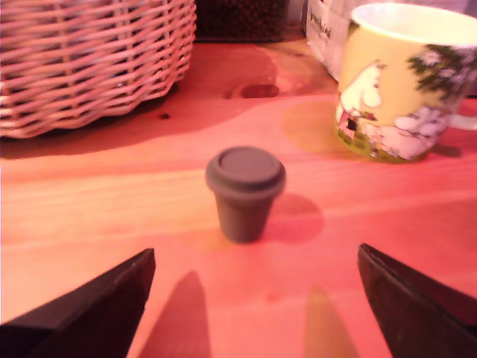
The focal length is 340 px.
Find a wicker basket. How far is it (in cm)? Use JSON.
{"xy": [83, 60], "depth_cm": 19.1}
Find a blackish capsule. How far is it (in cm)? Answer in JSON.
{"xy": [245, 190], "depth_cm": 13.4}
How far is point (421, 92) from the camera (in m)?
0.186
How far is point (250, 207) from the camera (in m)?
0.140
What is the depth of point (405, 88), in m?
0.187
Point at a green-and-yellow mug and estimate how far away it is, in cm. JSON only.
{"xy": [402, 83], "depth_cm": 18.6}
